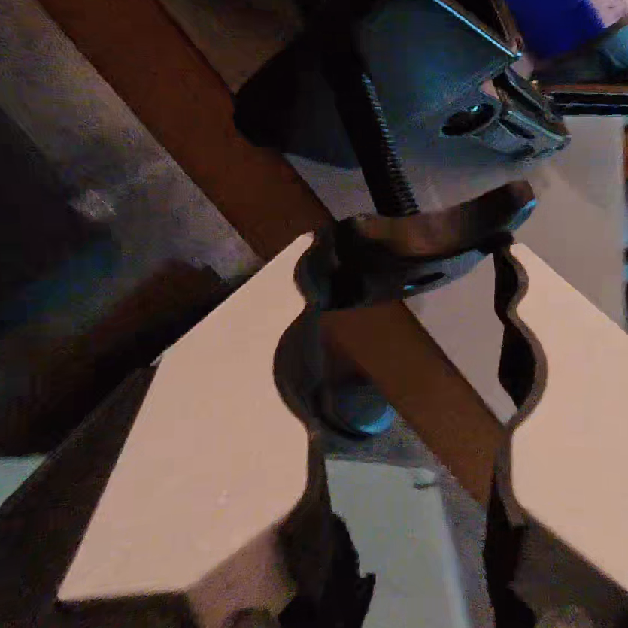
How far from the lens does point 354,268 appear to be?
0.13 meters

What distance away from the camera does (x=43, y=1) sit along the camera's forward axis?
0.576 feet

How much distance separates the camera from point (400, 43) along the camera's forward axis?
136 mm

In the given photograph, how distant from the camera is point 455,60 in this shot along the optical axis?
14.8cm

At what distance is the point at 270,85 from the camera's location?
0.468 ft

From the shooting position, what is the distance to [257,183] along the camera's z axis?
0.18 m

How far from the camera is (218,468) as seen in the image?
0.261 ft
